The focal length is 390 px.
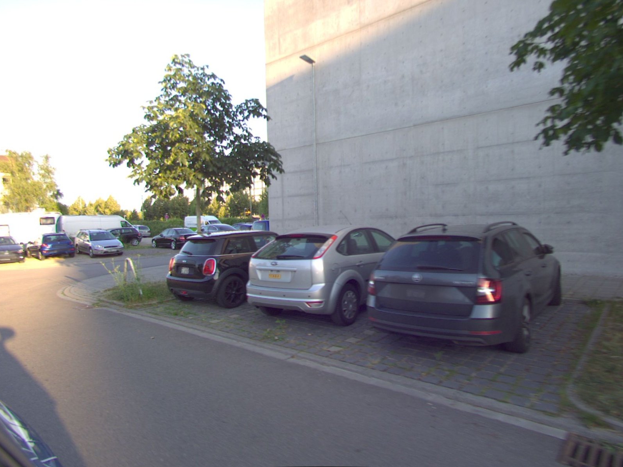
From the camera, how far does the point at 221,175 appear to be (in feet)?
31.9

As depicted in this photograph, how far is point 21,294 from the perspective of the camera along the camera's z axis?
10.7 metres

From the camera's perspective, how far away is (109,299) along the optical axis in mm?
8915

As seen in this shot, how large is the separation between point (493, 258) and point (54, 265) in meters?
22.0

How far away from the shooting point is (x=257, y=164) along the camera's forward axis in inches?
401

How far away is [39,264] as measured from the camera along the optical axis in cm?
2100

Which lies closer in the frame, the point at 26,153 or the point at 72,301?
the point at 72,301

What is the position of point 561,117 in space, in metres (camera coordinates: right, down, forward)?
(2.56, -1.15, 3.87)

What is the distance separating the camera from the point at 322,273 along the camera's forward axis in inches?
214

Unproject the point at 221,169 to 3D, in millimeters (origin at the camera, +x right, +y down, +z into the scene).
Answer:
(-2137, -1485, 9354)

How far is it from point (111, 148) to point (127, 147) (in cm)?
63

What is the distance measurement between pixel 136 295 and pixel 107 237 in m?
18.9

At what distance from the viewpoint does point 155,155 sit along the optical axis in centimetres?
898

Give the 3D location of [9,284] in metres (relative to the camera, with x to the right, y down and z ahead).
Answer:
(-9.79, 1.61, 13.00)

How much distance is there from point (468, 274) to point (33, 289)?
12616 mm

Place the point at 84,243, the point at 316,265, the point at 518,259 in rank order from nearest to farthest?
1. the point at 518,259
2. the point at 316,265
3. the point at 84,243

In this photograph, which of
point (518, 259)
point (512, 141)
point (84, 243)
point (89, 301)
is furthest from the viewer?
point (84, 243)

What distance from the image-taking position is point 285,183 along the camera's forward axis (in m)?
15.1

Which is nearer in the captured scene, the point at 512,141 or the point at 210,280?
the point at 210,280

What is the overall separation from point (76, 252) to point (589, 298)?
26762 mm

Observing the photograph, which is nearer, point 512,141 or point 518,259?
point 518,259

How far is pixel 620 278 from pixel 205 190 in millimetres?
9311

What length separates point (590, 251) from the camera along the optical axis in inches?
352
